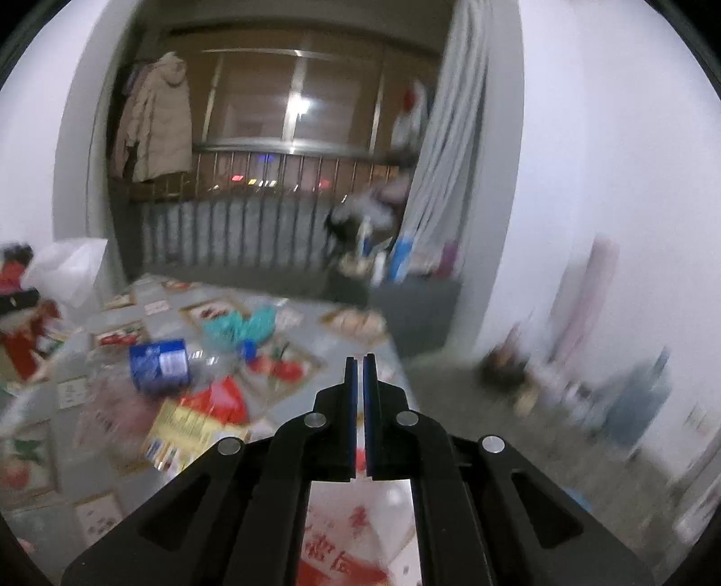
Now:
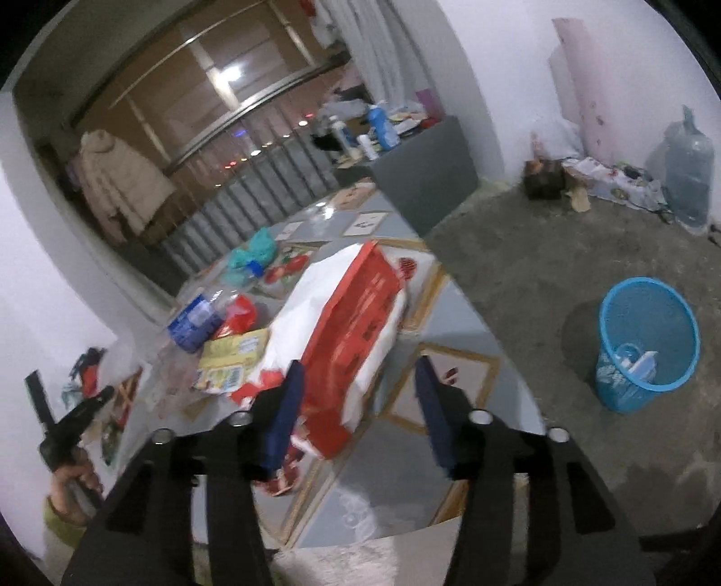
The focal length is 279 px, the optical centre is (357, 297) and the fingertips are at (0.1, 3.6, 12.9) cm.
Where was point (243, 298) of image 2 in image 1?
[232, 383]
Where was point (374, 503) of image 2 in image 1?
out of view
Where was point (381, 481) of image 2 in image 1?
out of view
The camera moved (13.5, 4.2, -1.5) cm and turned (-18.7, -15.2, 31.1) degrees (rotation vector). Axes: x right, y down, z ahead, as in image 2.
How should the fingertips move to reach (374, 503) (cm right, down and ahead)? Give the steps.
Same point in image 1: out of view, so can't triangulate
Estimated depth ≈ 13.8 cm
Right of the camera ≈ 1.1 cm
Down from the camera ≈ 12.8 cm
Offset = (right, down, depth) - fingertips = (1.1, 12.8, 13.8) - (0.1, 3.6, 12.9) = (1.0, 9.2, 0.9) cm
Between the fingers? no
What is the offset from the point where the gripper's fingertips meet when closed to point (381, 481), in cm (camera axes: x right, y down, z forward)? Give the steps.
Same point in image 1: out of view, so can't triangulate
Estimated depth ≈ 14.7 cm
Right of the camera ≈ 1.5 cm
Down from the camera ≈ 11.5 cm
Offset = (right, down, depth) - fingertips = (1.5, 11.5, 14.7) - (0.1, 3.6, 12.9) = (1.4, 7.9, 1.8) cm
Between the fingers? no
